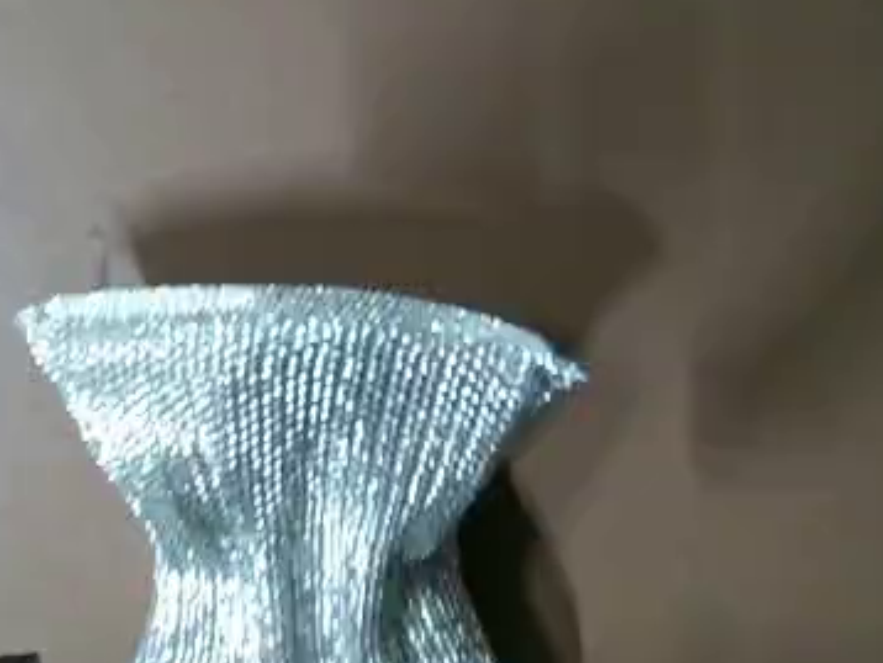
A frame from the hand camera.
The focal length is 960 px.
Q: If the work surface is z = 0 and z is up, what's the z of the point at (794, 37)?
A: 0 millimetres
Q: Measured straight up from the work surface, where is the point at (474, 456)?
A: 23 millimetres
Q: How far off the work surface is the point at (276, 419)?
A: 27 millimetres
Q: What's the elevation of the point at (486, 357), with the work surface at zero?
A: 23 millimetres
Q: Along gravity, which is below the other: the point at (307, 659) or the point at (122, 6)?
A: The point at (122, 6)
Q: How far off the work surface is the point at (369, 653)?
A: 27 millimetres
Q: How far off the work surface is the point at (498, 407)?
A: 23 millimetres
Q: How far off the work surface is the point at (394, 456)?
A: 25 millimetres
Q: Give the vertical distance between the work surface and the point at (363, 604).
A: 26 millimetres
